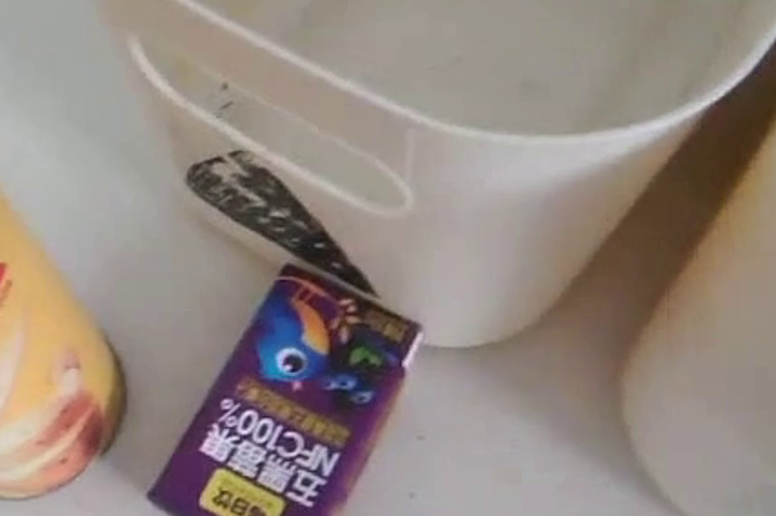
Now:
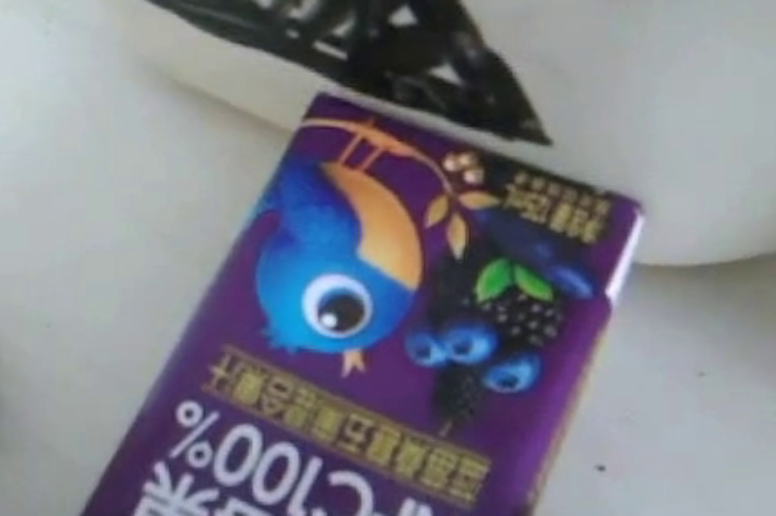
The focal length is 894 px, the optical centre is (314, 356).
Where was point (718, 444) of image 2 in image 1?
[466, 426]
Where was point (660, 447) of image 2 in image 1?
[441, 427]
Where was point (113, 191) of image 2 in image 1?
[187, 284]
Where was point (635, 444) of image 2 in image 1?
[430, 425]
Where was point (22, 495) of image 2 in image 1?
[144, 435]
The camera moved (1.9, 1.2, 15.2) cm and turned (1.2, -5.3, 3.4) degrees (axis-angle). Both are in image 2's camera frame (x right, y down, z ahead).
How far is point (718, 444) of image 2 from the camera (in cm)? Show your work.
Same point in image 1: (466, 426)
Lens distortion: small
With the camera's turn undone = (466, 426) rotated by (-1.2, 5.3, -3.4) degrees = (558, 435)
Shift in x = 558 - 718 = -160 px
Pixels from centre = 558 - 314 = 244 px
Depth = (focal length * move right - pixels from centre * move ahead) / shift = (894 * 1.9 - 244 * 15.2) / (-160) = (1698.6 - 3708.8) / (-160) = -2010.2 / (-160) = 12.6 cm
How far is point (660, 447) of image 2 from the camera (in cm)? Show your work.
Same point in image 1: (441, 427)
Lens distortion: small
With the camera's turn undone = (441, 427) rotated by (-1.2, 5.3, -3.4) degrees = (532, 437)
Shift in x = 532 - 660 = -128 px
Pixels from centre = 532 - 314 = 218 px
Depth = (focal length * move right - pixels from centre * move ahead) / shift = (894 * 1.9 - 218 * 15.2) / (-128) = (1698.6 - 3313.6) / (-128) = -1615 / (-128) = 12.6 cm
